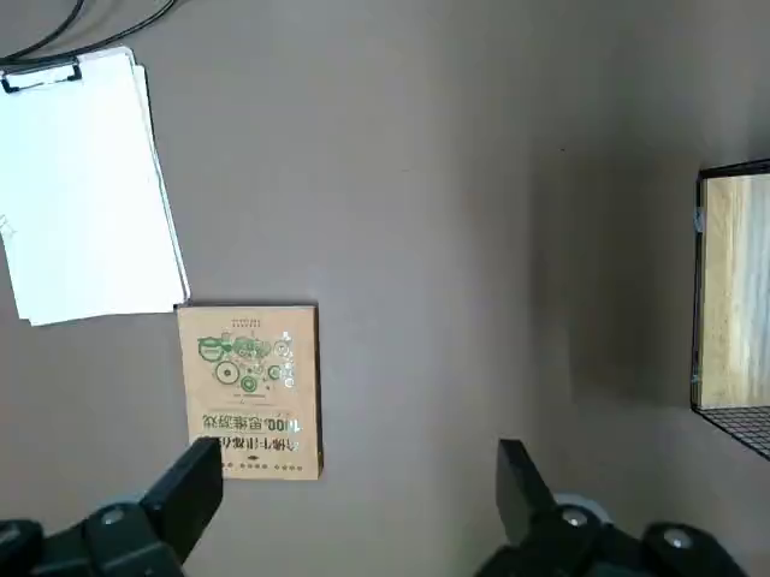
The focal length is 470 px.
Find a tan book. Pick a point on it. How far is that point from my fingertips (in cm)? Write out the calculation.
Where the fingertips would meet: at (362, 446), depth ≈ 15.6 cm
Tan book: at (249, 357), depth ≈ 59.0 cm
Ahead = object depth - fingertip depth = 59.0 - 15.6 = 43.4 cm
Right of the fingertips ≈ -16.6 cm
Down from the fingertips ≈ 2.8 cm
Distance = √(ahead² + right² + down²) = √(43.4² + (-16.6)² + 2.8²) = 46.6 cm
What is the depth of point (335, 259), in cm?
58.0
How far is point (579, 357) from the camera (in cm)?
58.8
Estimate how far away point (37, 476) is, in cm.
64.7
